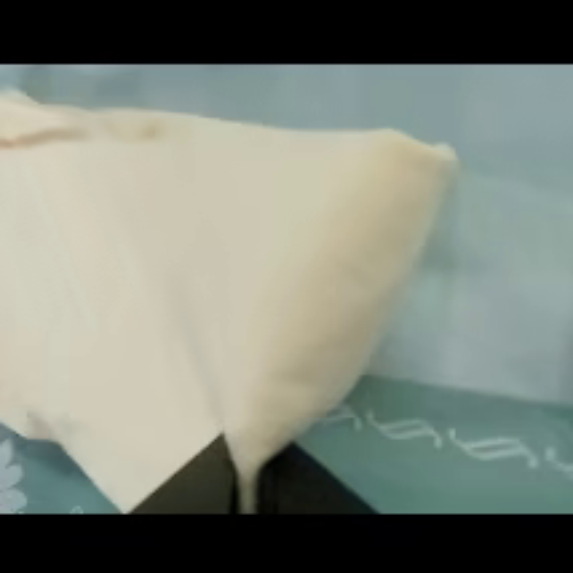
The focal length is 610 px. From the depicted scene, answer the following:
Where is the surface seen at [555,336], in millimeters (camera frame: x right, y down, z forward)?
(83, 16, 196)

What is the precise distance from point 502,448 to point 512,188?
0.281 ft

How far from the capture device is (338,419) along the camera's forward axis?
24.4 cm

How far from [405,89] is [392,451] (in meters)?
0.13

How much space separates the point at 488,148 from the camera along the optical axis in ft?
0.65

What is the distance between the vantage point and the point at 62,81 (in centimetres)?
32.5

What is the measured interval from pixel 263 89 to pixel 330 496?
0.568ft

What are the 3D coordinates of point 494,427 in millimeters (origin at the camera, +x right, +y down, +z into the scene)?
(70, 48, 211)

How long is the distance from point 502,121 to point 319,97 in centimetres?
7.0

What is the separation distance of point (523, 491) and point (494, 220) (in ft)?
0.29

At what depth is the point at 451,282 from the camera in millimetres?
216

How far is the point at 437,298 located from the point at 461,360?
23 mm

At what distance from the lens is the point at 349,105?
0.757ft

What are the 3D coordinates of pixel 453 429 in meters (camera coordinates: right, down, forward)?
(0.059, 0.051, 0.219)

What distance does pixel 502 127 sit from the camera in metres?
0.20

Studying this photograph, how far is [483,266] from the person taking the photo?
0.678 feet

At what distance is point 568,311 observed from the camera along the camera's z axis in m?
0.19

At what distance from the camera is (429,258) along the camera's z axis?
219 millimetres
